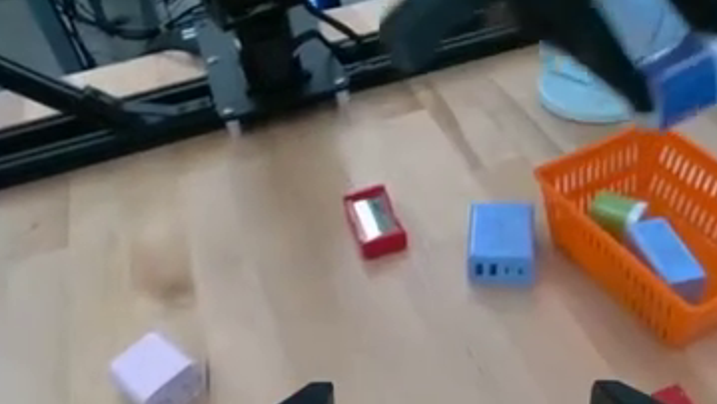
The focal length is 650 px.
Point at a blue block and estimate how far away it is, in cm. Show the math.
Position in the image: (502, 221)
Edge pixels: (501, 203), (501, 285)
Apparent span = 285 − 203 = 82 px
Actual span ≈ 6.0 cm
Depth = focal length × actual span / apparent span = 650 × 6.0 / 82 = 47.6 cm
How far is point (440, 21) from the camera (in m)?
0.234
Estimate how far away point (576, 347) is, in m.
0.413
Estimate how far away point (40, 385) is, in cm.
43.3
